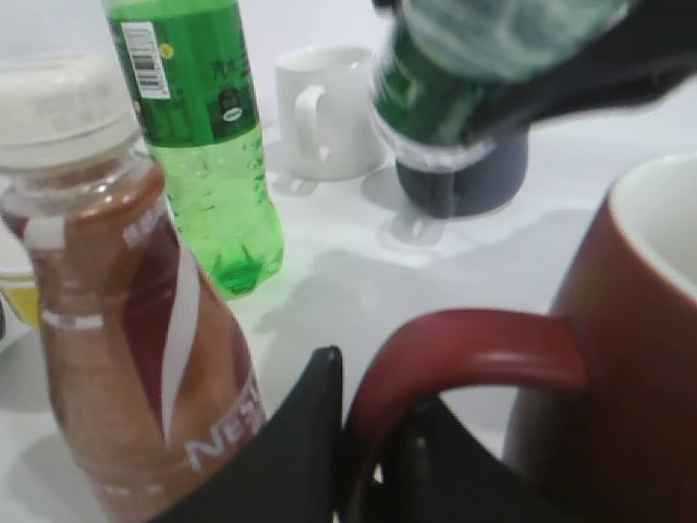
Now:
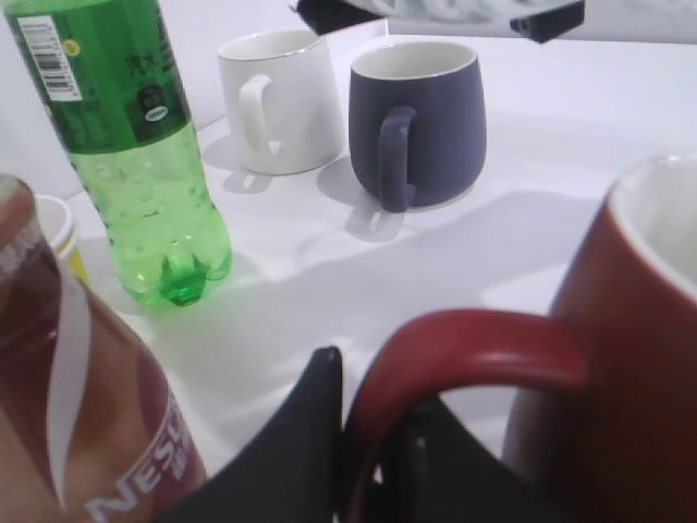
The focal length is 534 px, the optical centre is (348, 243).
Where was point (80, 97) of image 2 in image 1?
[168, 95]
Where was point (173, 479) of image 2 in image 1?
[250, 436]
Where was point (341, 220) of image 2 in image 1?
[384, 225]
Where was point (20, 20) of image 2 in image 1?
[123, 24]
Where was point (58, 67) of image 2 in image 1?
[152, 67]
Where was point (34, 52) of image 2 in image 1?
[132, 54]
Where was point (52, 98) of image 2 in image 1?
[143, 95]
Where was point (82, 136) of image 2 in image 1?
[165, 131]
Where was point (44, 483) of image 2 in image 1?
[154, 422]
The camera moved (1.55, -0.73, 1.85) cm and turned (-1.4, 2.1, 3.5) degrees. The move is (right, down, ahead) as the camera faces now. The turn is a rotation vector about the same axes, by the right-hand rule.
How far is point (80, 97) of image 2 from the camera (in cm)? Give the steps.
Match in image 1: (168, 95)
Lens distortion: small
Without the rotation = (168, 95) rotated by (1.4, -2.1, -3.5) degrees = (135, 91)
Parallax in x = 135 − 80 = 55 px
Pixels from centre = 135 − 348 = -213 px
Depth = (focal length × move right − pixels from centre × move ahead) / parallax = (534 × 1.55 − (-213) × 1.85) / 55 = (827.7 − (-394.05)) / 55 = 1221.75 / 55 = 22.2 cm
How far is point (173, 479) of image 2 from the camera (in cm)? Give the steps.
Match in image 1: (250, 436)
Lens distortion: small
Without the rotation = (250, 436) rotated by (1.4, -2.1, -3.5) degrees = (242, 429)
Parallax in x = 242 − 173 = 69 px
Pixels from centre = 242 − 348 = -106 px
Depth = (focal length × move right − pixels from centre × move ahead) / parallax = (534 × 1.55 − (-106) × 1.85) / 69 = (827.7 − (-196.1)) / 69 = 1023.8 / 69 = 14.8 cm
